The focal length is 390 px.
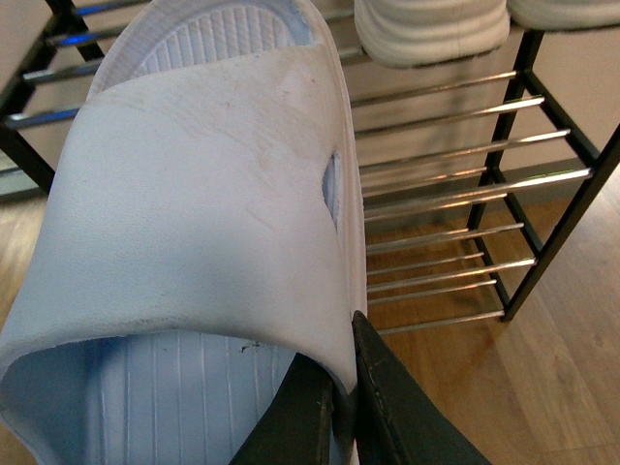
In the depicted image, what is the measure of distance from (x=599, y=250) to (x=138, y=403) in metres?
0.788

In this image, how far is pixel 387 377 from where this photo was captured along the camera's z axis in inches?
2.83

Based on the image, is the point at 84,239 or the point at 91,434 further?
the point at 91,434

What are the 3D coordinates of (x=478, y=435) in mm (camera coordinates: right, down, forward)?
(238, 282, 543)

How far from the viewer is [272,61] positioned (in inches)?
3.94

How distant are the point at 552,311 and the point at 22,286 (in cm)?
72.0

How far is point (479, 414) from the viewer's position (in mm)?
559

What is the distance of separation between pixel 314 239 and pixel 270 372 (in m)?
0.060

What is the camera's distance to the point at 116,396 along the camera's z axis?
0.392 feet

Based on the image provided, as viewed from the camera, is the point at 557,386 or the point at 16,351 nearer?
the point at 16,351

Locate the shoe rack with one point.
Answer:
(436,185)

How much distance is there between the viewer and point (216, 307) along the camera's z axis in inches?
2.57

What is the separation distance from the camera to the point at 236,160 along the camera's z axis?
0.081 metres

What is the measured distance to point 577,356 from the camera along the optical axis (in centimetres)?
58.3

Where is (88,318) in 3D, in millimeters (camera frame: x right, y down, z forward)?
(-38, 14, 66)

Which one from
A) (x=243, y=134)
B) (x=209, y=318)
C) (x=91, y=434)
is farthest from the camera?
(x=91, y=434)

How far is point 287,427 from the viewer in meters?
0.061

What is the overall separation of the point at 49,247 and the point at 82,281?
15 mm
